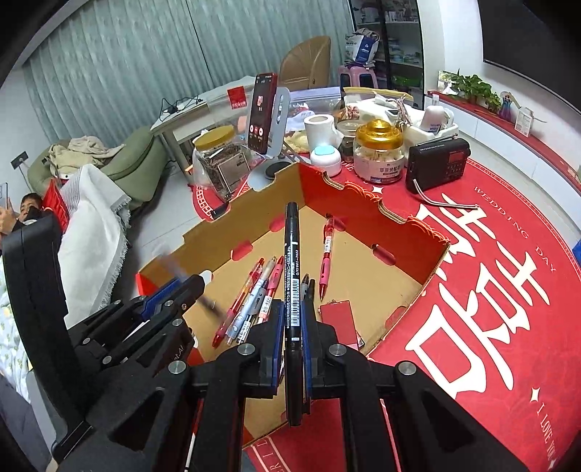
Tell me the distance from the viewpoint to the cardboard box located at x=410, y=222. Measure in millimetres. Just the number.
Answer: 217
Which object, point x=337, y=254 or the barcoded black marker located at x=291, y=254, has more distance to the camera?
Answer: point x=337, y=254
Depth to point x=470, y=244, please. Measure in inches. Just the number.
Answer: 10.7
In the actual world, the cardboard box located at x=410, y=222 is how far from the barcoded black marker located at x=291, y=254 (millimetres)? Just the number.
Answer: 155
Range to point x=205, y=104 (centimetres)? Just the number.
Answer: 100.0
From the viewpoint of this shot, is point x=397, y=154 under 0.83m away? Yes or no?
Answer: Yes.
